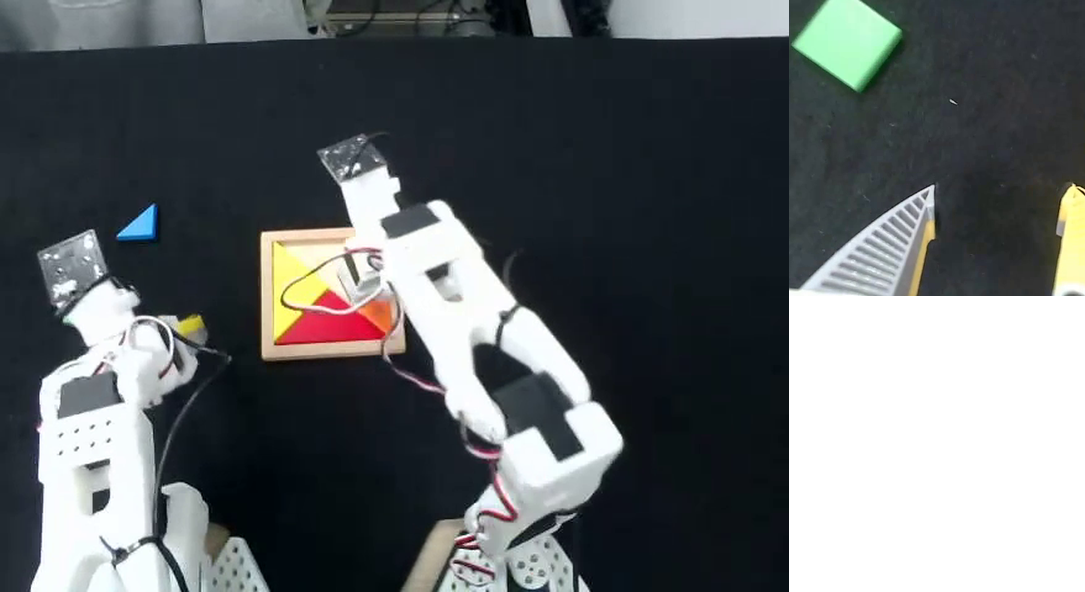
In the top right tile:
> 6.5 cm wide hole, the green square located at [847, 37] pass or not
Yes.
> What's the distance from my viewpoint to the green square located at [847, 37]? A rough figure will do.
~15 cm.
